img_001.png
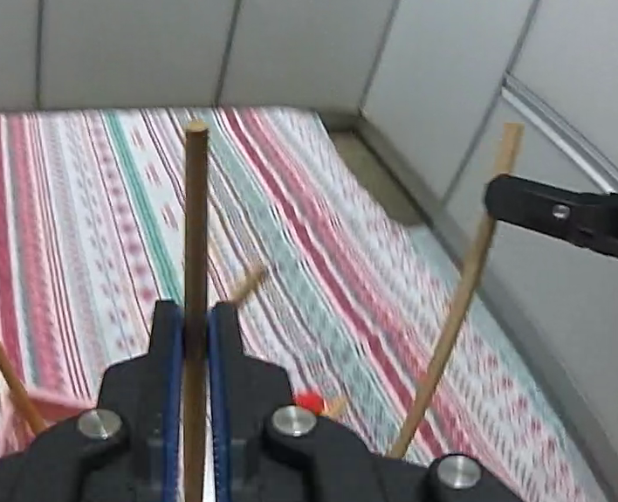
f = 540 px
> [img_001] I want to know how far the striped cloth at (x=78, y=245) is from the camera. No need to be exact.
Looks like 46 centimetres.
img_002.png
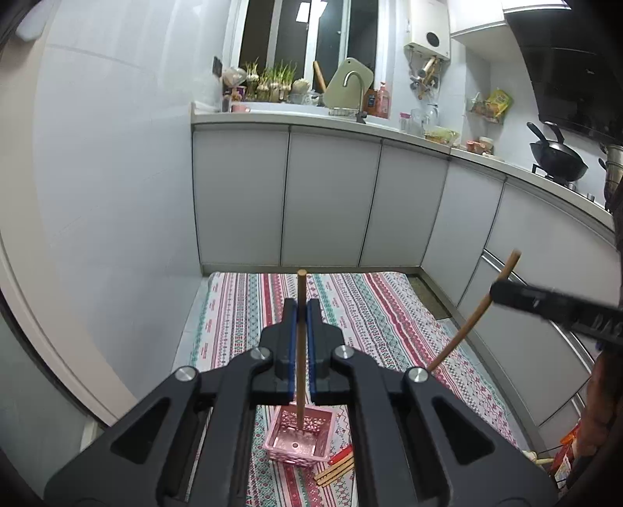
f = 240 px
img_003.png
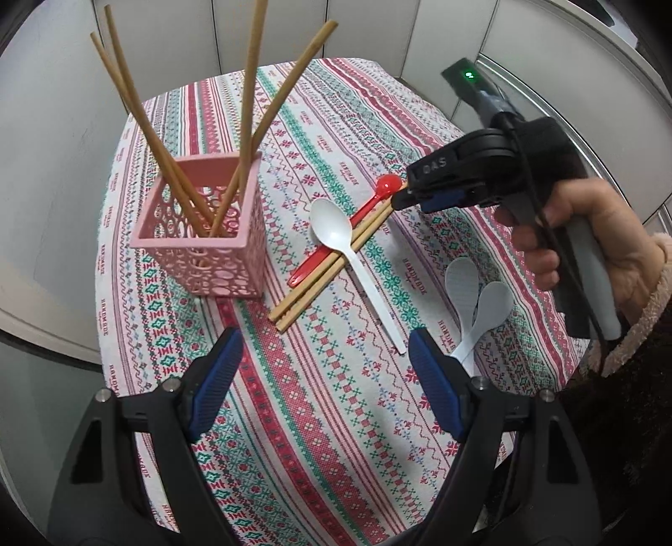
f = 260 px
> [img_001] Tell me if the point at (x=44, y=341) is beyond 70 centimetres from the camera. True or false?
False.
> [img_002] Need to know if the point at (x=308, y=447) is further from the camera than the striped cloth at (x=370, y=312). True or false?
False.
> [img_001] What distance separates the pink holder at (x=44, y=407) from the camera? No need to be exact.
I'd say 25 centimetres.
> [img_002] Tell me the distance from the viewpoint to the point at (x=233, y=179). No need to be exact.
About 90 centimetres.
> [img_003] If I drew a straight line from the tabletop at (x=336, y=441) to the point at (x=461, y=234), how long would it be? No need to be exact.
About 25 centimetres.
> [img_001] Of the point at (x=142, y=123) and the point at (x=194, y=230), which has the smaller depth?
The point at (x=194, y=230), by the look of it.
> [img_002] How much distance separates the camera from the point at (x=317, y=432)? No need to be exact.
Roughly 27 centimetres from the viewpoint.
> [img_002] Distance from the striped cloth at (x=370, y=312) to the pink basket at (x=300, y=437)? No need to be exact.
I'd say 35 centimetres.
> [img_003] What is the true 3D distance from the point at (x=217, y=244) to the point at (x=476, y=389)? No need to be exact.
Close to 13 centimetres.
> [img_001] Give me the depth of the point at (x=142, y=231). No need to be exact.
Looks like 50 centimetres.
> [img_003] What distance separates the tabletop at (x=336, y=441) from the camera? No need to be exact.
Roughly 17 centimetres from the viewpoint.
